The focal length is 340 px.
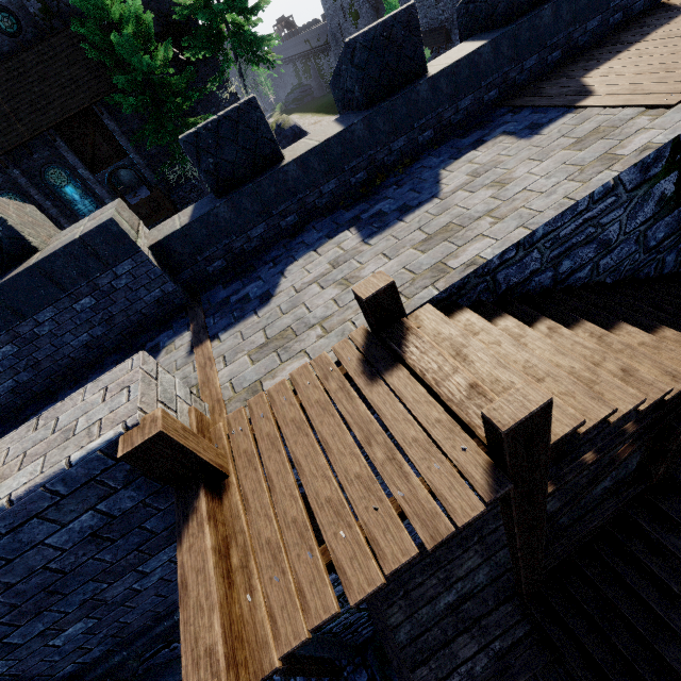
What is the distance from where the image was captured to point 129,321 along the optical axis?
5590mm

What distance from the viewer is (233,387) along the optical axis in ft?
12.9

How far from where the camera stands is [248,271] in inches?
232

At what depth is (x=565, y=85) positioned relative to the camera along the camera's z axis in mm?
5910

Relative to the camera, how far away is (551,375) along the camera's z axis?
2.79m

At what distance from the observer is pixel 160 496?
2930 millimetres

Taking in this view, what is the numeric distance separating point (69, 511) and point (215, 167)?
16.3ft

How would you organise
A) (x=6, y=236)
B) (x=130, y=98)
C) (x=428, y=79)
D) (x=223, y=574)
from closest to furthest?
1. (x=223, y=574)
2. (x=6, y=236)
3. (x=428, y=79)
4. (x=130, y=98)

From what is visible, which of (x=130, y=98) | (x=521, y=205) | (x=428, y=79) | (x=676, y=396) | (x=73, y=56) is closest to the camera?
(x=676, y=396)

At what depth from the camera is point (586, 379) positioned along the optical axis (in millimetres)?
2867

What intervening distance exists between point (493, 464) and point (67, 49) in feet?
93.3

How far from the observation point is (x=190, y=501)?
8.46ft

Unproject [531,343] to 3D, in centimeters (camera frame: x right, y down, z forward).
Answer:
(185, 3, 330)

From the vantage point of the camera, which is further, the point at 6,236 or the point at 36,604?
the point at 6,236

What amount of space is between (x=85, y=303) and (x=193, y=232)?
76.5 inches

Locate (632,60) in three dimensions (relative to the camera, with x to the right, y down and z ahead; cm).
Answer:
(478, -459, 557)

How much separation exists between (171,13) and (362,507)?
30152mm

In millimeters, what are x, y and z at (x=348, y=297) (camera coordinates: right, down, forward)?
(100, -538, 4250)

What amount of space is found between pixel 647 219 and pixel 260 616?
6148mm

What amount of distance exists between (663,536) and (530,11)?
8969mm

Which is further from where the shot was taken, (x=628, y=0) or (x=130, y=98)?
(x=130, y=98)

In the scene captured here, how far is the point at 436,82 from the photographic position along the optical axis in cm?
589

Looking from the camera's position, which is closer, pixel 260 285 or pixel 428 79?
pixel 260 285
